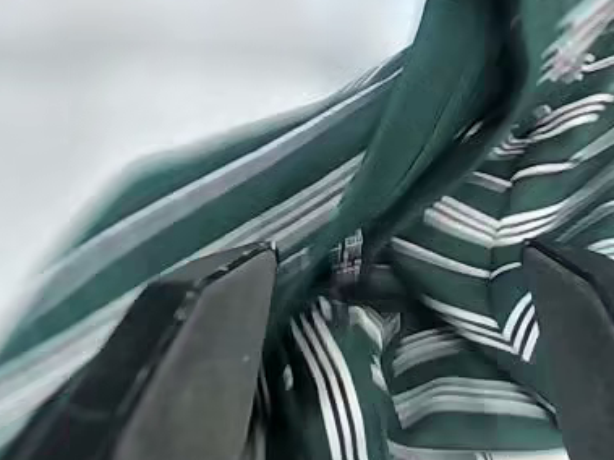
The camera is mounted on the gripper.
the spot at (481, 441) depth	14.4 cm.
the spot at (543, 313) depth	8.5 cm.
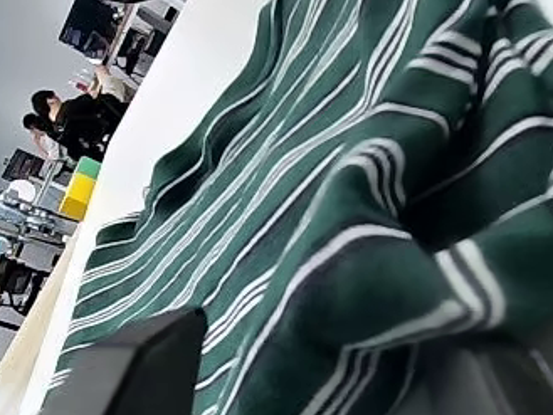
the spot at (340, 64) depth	21.7 cm.
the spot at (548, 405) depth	6.2 cm.
